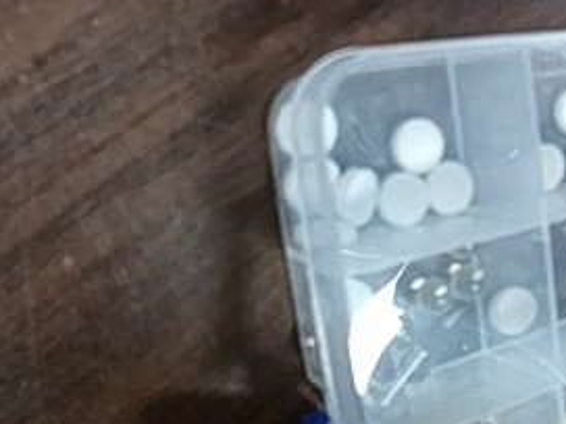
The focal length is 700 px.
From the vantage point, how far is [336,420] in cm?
8.7

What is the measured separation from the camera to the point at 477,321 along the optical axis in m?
0.108

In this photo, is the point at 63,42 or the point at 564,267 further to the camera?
the point at 564,267

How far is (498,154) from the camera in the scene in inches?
4.11

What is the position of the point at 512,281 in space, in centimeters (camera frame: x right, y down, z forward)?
(3.7, 1.2, 10.9)

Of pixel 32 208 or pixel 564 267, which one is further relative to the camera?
pixel 564 267

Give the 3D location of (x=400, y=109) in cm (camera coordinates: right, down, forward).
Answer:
(1.7, -1.5, 9.9)

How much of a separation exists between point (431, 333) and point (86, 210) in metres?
0.054

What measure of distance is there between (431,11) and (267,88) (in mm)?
30

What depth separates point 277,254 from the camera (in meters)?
0.101

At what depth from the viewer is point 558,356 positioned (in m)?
0.108

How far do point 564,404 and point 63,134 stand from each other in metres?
0.089

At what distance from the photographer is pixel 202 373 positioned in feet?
0.325

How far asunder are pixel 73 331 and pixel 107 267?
0.010 m

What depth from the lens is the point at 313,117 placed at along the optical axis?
80 mm

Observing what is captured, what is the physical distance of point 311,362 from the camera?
0.317ft

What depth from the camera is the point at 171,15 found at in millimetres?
93

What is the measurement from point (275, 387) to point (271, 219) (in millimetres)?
25

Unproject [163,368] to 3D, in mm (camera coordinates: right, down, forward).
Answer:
(-17, 22, 97)
